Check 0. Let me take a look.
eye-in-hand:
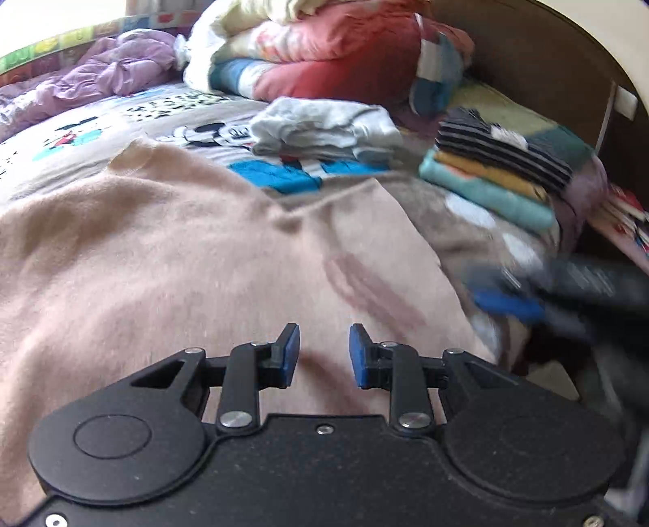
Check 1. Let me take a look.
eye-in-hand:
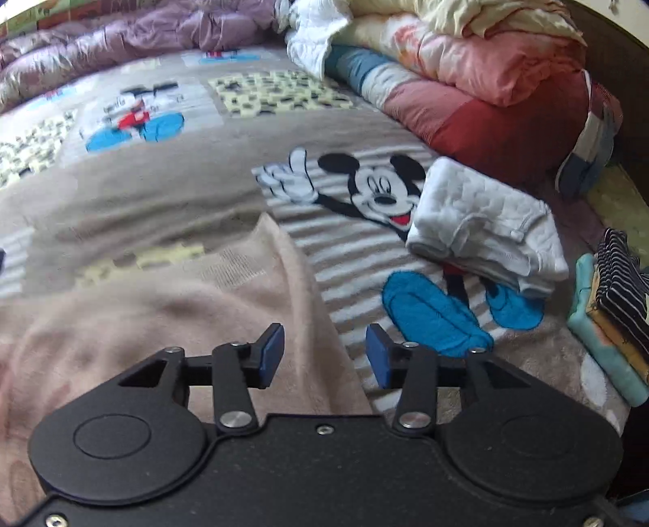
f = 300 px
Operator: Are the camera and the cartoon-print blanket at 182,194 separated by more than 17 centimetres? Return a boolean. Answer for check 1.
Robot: True
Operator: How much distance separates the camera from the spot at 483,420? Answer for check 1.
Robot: 5.4 centimetres
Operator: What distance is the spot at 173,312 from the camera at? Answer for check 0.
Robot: 17.7 centimetres
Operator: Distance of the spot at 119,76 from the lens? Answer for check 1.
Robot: 65.1 centimetres
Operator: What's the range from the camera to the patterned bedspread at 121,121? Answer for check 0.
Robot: 56.1 centimetres
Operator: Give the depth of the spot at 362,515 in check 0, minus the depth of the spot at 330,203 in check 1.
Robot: -32.3 centimetres
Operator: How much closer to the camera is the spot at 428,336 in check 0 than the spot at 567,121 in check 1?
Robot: 19.5 centimetres
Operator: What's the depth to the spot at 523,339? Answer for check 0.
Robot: 21.8 centimetres
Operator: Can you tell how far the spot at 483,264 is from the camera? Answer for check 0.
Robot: 26.6 centimetres
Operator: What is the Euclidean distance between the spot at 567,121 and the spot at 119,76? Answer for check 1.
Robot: 118.3 centimetres
